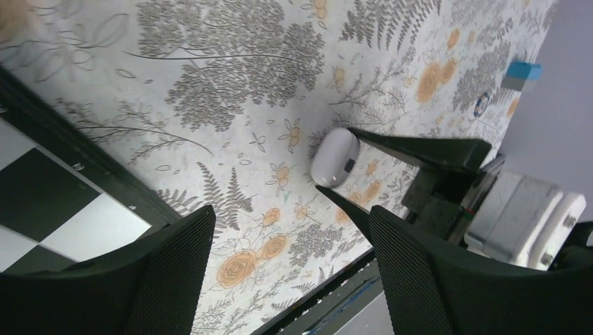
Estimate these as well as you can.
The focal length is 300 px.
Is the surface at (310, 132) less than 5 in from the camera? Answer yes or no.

No

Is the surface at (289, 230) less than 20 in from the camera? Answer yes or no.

Yes

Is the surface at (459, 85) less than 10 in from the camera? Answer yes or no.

No

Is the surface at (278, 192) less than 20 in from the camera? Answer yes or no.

Yes

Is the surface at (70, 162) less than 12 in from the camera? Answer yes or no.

Yes

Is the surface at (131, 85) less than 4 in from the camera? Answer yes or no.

No

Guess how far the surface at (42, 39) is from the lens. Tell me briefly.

Close to 5.0 in.

